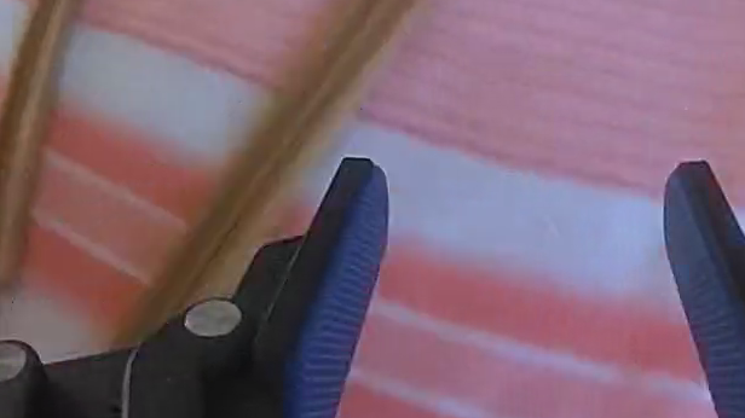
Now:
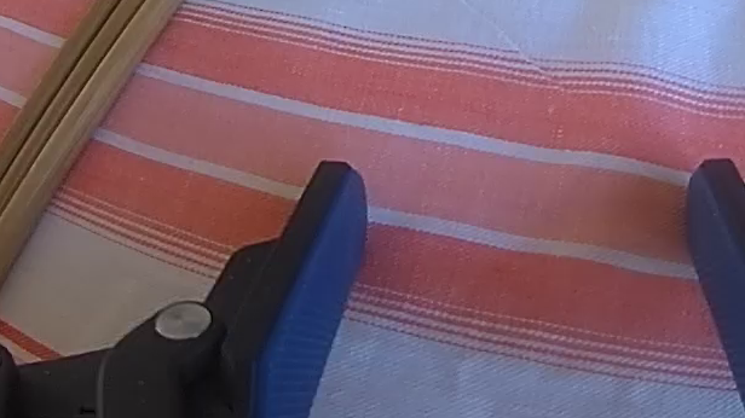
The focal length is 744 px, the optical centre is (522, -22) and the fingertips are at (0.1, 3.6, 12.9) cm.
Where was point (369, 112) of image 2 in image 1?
[472, 328]
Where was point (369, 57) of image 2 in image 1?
[472, 278]
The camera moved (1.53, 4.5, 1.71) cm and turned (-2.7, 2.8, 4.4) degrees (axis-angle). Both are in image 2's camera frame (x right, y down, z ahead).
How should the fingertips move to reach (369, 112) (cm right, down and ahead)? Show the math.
Match in image 1: (472, 328)
Lens distortion: too large to triangulate
Estimated depth ≈ 13.4 cm
Right of the camera = (x − centre x) × depth ÷ focal length = (369 − 522) × 13.4 ÷ 744 = -2.8 cm
Down from the camera = (y − centre y) × depth ÷ focal length = (112 − (-22)) × 13.4 ÷ 744 = 2.4 cm
Offset = (right, down, depth) − fingertips = (-2.8, 2.4, 13.4) − (0.1, 3.6, 12.9) = (-2.9, -1.2, 0.5) cm
Would closing now pinch that exact spot? maybe
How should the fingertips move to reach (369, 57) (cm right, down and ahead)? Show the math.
Match in image 1: (472, 278)
Lens distortion: too large to triangulate
Estimated depth ≈ 14.2 cm
Right of the camera = (x − centre x) × depth ÷ focal length = (369 − 522) × 14.2 ÷ 744 = -2.9 cm
Down from the camera = (y − centre y) × depth ÷ focal length = (57 − (-22)) × 14.2 ÷ 744 = 1.5 cm
Offset = (right, down, depth) − fingertips = (-2.9, 1.5, 14.2) − (0.1, 3.6, 12.9) = (-3.0, -2.1, 1.3) cm
Would closing now pinch that exact spot? no
